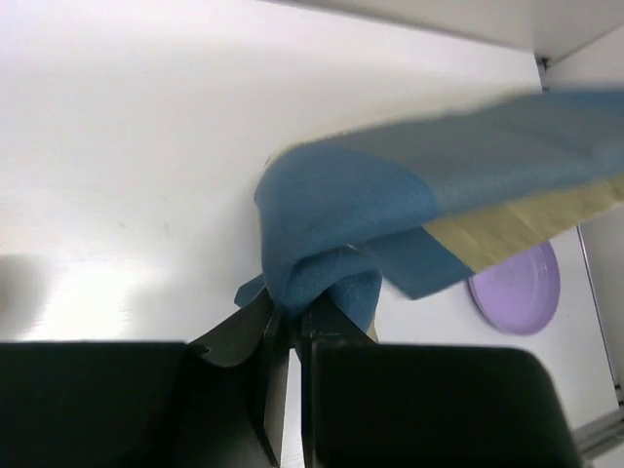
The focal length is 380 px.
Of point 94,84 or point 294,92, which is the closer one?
point 94,84

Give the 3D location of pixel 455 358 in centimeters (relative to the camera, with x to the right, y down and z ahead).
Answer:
(1.3, 1.1, 3.3)

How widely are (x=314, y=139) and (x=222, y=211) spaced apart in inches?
6.43

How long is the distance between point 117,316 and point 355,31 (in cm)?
51.9

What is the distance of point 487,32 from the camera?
68.4 centimetres

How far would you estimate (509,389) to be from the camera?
0.03m

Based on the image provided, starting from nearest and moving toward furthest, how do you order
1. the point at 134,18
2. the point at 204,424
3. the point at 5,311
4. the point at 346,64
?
the point at 204,424 → the point at 5,311 → the point at 134,18 → the point at 346,64

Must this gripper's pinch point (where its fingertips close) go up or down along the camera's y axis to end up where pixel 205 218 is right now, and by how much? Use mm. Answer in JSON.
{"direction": "up", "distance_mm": 38}

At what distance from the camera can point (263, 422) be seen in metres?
0.07

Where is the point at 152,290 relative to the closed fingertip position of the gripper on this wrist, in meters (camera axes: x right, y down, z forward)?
(-0.163, 0.039, 0.255)

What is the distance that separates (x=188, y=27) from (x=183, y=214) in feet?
0.79

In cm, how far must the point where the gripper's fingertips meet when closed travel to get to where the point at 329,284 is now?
3.2

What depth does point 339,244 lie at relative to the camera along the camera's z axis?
0.13 m

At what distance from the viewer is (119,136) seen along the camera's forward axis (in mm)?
419

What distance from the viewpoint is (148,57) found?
17.67 inches

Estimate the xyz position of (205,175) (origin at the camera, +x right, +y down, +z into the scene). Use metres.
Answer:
(-0.126, -0.073, 0.450)

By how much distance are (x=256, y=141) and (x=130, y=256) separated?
204 millimetres

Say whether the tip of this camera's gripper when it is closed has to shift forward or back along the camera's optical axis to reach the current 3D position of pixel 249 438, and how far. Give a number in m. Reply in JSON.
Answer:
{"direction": "back", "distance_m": 0.083}

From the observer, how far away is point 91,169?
0.40 m

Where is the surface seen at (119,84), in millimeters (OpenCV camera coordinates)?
(-218, -174, 430)

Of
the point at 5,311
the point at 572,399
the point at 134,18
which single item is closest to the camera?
the point at 5,311

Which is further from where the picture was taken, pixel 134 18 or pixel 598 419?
pixel 598 419

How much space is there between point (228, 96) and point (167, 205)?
0.16 metres

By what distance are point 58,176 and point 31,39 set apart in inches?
6.03

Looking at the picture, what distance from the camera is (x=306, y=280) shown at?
4.62 inches

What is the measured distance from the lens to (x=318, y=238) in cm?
12.3

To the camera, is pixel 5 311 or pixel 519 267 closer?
pixel 5 311
